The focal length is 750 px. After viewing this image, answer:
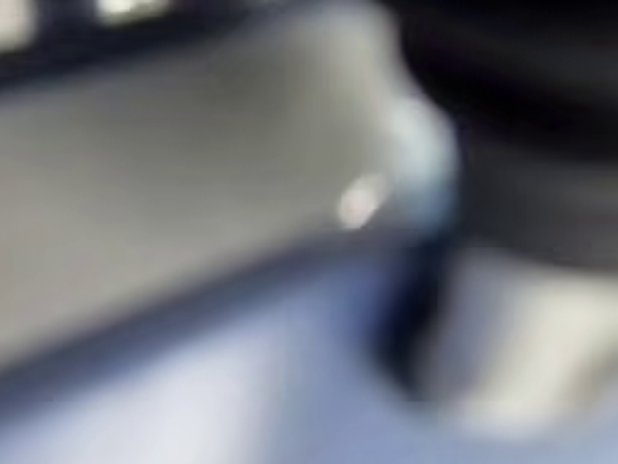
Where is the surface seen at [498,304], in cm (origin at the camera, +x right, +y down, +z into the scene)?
(1.9, 0.8, 8.4)

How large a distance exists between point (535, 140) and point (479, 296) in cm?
1.8

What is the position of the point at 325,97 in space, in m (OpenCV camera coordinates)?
(0.001, -0.014, 0.088)

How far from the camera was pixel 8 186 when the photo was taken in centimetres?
7.2

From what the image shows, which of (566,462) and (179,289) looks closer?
(179,289)

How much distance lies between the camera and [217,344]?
0.075m

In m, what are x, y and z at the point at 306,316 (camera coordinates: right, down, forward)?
(0.000, 0.009, 0.080)

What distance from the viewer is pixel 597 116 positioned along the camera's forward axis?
0.071m

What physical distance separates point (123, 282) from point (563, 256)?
42mm

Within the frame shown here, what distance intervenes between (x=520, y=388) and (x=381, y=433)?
0.018 metres

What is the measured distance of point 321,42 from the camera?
8.9cm

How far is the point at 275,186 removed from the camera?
0.269 feet

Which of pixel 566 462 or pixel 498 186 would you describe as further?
pixel 566 462

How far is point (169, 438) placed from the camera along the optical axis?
77 millimetres

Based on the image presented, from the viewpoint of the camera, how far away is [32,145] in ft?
0.242

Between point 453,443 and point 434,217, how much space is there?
3.7cm

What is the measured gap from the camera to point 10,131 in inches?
2.88

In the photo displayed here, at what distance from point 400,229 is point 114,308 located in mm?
31

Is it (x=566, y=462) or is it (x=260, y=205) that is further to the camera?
(x=566, y=462)

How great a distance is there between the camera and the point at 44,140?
0.244 ft

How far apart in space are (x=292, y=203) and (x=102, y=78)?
2.3 cm
